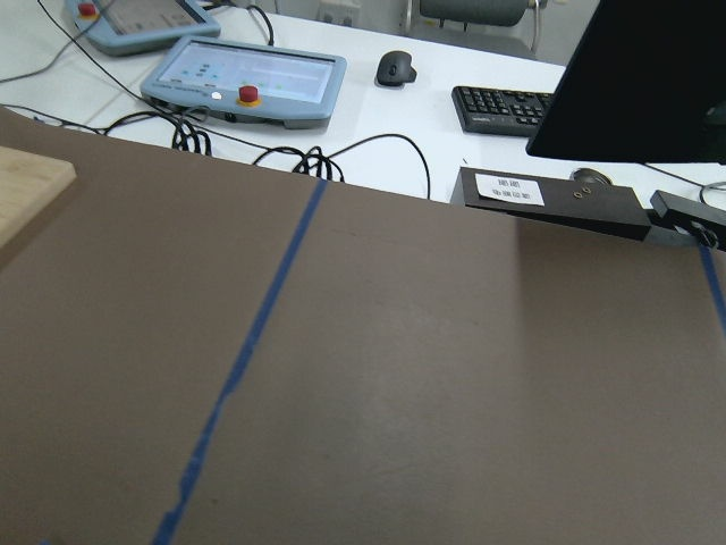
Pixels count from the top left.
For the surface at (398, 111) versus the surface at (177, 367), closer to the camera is the surface at (177, 367).
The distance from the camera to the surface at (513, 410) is 0.389 metres.
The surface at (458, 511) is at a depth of 0.334 metres.
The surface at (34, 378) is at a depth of 0.365 metres.
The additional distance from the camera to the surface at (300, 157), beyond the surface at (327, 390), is 0.367 metres.
